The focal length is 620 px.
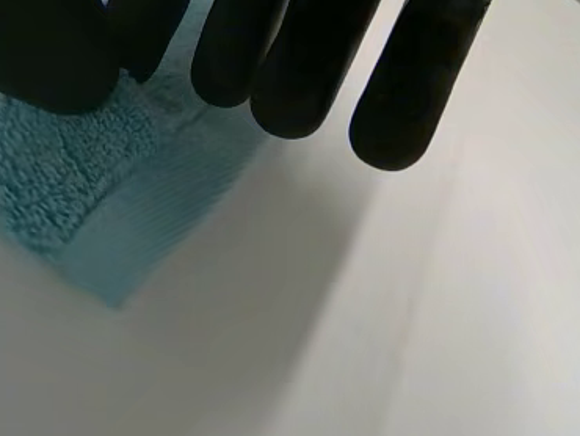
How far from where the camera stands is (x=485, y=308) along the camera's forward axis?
0.217m

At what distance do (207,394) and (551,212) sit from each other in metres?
0.199

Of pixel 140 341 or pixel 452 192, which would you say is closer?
pixel 140 341

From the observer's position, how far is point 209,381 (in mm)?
142

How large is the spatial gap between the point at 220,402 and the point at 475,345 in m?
0.095

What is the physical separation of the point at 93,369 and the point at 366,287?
88 millimetres

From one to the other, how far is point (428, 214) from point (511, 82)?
17.1 cm

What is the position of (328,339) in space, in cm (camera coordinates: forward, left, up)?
(16.9, -0.9, -3.1)

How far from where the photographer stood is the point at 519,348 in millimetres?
215

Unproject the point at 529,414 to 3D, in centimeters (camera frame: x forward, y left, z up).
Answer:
(20.0, -7.0, -5.7)

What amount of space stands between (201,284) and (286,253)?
31mm

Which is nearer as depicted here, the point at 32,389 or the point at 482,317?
the point at 32,389

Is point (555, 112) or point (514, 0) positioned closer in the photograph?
point (555, 112)

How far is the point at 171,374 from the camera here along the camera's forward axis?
137 mm

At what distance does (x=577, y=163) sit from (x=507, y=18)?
0.492 ft

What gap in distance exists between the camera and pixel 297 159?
0.193m

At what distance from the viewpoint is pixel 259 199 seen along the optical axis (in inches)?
6.90

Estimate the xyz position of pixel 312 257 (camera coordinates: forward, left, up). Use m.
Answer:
(0.179, -0.006, -0.011)

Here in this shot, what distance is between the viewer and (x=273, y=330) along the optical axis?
0.522ft

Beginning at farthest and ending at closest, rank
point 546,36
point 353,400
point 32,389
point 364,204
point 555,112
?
point 546,36
point 555,112
point 364,204
point 353,400
point 32,389

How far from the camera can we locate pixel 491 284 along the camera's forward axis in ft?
0.741

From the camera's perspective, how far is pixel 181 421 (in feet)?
0.440

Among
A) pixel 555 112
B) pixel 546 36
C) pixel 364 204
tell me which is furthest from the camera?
pixel 546 36
